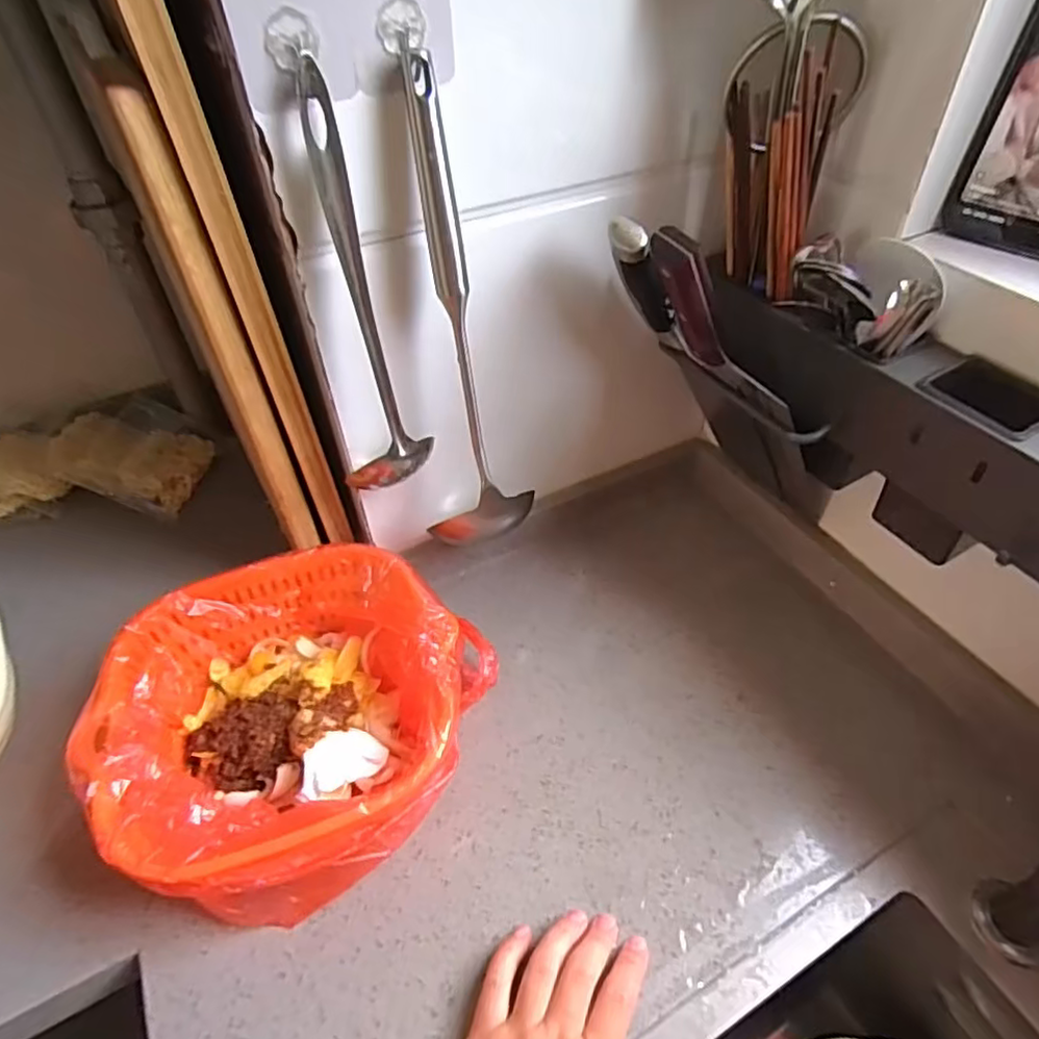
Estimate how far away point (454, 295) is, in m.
0.424
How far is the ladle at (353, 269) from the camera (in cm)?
41.2
